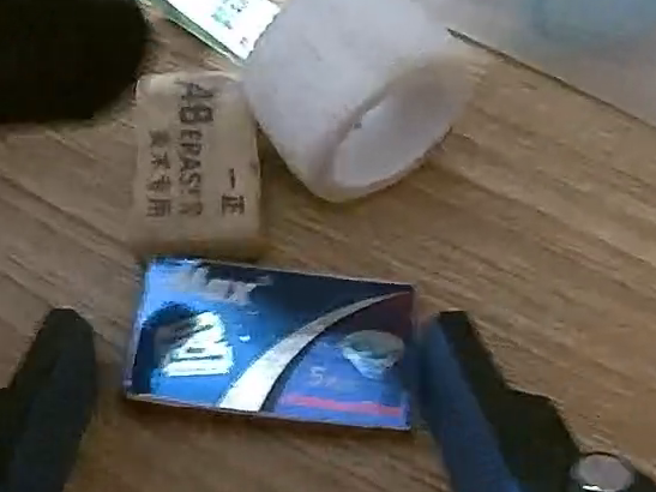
From end to end, how long is the blue box @ 222,339? Measure in cm. -> 4.7 cm
